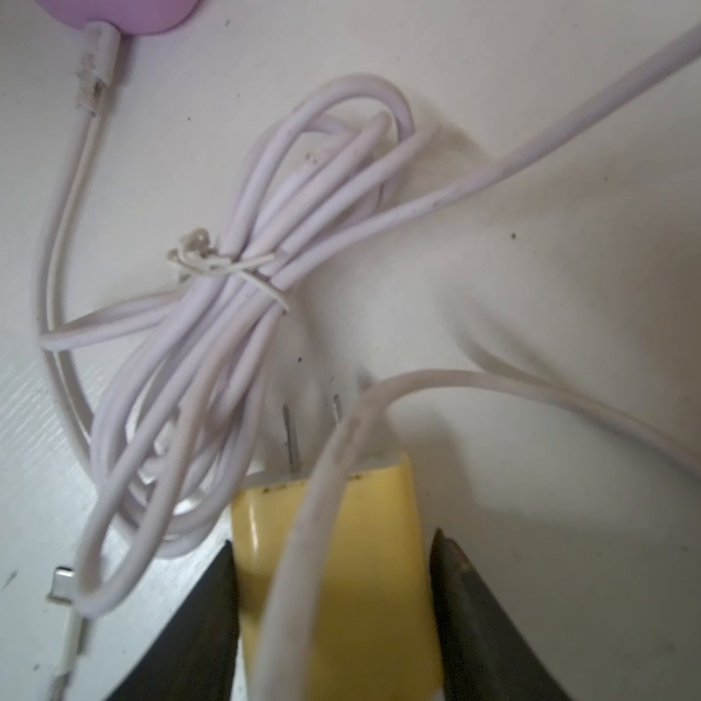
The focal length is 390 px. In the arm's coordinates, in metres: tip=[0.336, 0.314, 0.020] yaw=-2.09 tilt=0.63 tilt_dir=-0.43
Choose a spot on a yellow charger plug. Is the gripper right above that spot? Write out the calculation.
Yellow charger plug: pixel (375, 533)
Going straight down, the gripper lands at: (335, 567)
Error right in the picture ≈ 0.009 m
Error up in the picture ≈ 0.011 m
Picture right, in the arm's axes = (cos(yaw), sin(yaw)) = (cos(-2.09), sin(-2.09)) = (-0.496, -0.868)
Picture up, in the arm's axes = (-sin(yaw), cos(yaw)) = (0.868, -0.496)
Move = error right · picture right + error up · picture up = 0.009 · (-0.496, -0.868) + 0.011 · (0.868, -0.496) = (0.005, -0.013) m
Goal = tip + move = (0.336, 0.314) + (0.005, -0.013) = (0.341, 0.301) m
Length of the move = √(0.005² + (-0.013)²) = 0.014 m
Lined up (within 0.02 m)? 0.014 < 0.02, so yes
